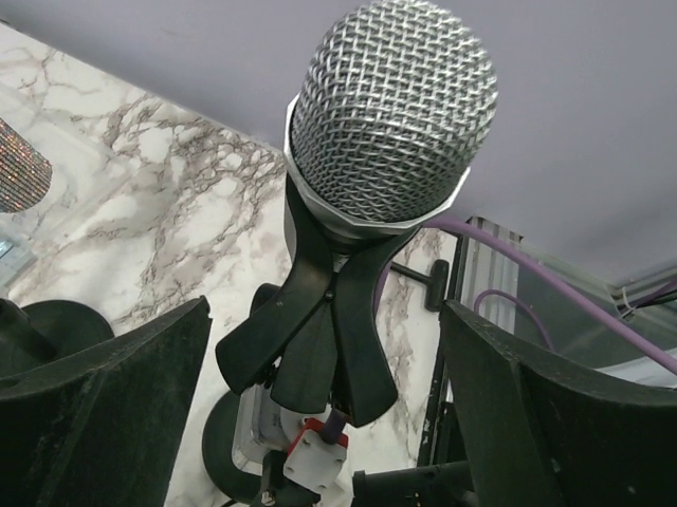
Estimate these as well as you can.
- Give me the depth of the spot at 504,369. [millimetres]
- 91 mm
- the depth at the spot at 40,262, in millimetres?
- 424 mm
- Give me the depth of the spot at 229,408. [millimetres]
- 410 mm
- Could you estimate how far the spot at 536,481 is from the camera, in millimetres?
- 76 mm
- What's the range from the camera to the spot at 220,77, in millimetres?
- 542 mm
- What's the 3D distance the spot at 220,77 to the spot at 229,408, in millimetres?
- 412 mm
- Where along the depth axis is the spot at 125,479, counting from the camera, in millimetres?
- 92 mm
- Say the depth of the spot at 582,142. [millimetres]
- 487 mm
